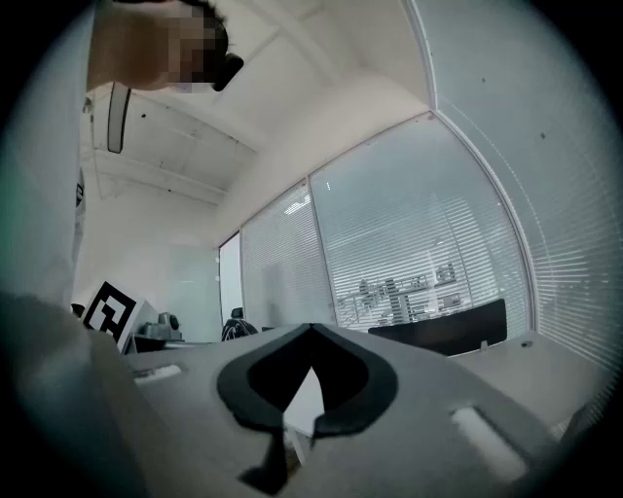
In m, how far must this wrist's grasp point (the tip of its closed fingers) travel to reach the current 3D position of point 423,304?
0.841

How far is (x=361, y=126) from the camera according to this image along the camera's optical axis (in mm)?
1005

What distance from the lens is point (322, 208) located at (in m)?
1.139

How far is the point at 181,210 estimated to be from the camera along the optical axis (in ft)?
6.651

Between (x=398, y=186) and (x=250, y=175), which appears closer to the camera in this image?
(x=398, y=186)

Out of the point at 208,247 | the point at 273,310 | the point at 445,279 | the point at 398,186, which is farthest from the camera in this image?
the point at 208,247

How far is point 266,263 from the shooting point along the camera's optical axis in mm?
1454

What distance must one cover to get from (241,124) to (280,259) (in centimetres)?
205.5

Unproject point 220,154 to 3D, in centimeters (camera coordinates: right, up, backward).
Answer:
(-150.1, 153.5, -190.7)

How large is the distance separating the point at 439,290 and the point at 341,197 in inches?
34.03

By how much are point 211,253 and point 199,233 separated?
1.377 ft

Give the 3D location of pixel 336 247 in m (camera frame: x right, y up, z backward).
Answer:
(0.161, 0.010, -1.024)

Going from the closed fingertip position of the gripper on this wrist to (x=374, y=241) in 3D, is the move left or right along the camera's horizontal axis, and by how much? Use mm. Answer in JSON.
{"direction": "right", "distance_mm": 383}

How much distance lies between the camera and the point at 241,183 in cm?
210.6

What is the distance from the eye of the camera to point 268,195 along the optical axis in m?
1.588

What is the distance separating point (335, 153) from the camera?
1121 millimetres

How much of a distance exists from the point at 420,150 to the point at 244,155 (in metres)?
2.426

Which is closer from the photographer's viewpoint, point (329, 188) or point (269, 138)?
point (329, 188)

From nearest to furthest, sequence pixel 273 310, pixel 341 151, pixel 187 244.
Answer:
pixel 341 151 → pixel 273 310 → pixel 187 244

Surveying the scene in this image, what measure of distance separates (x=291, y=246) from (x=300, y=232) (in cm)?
14.5

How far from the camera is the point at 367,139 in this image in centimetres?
96.5

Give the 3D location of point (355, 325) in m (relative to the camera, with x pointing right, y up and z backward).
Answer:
(0.268, -0.485, -0.853)

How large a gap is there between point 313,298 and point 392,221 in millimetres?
757

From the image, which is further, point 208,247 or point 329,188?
point 208,247

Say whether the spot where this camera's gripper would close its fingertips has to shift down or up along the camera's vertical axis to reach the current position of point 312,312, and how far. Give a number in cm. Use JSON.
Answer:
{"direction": "down", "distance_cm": 42.5}

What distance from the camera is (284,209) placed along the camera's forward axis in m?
1.415

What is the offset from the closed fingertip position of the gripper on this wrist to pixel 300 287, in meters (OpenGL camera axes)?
(-0.098, -0.257, -1.052)
